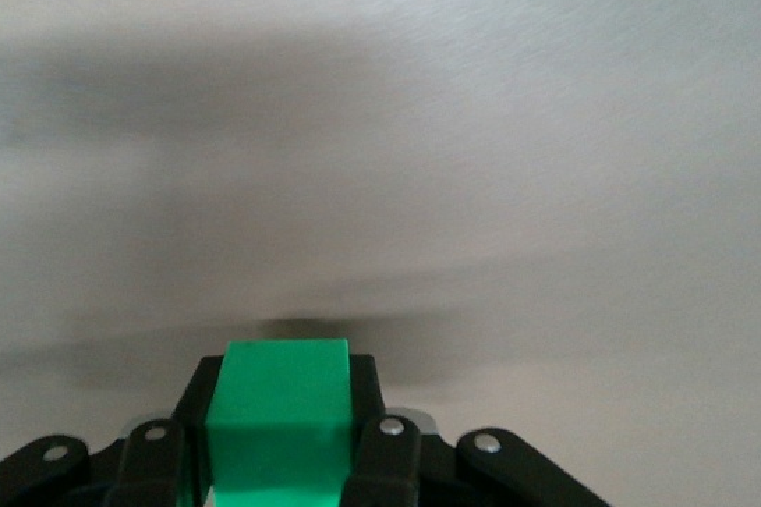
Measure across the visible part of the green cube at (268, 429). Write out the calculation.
True span ≈ 3.4 cm
Edge pixels: (205, 429), (351, 429)
Span in the image = 351 - 205 = 146 px
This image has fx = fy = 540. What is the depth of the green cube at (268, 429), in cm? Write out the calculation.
Distance = focal length * true span / span in the image = 540 * 3.4 / 146 = 12.6 cm
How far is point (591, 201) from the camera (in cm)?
16.3
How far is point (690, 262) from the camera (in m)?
0.17
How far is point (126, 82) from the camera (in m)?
0.15
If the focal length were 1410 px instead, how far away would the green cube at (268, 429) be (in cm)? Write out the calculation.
Distance = focal length * true span / span in the image = 1410 * 3.4 / 146 = 32.8 cm
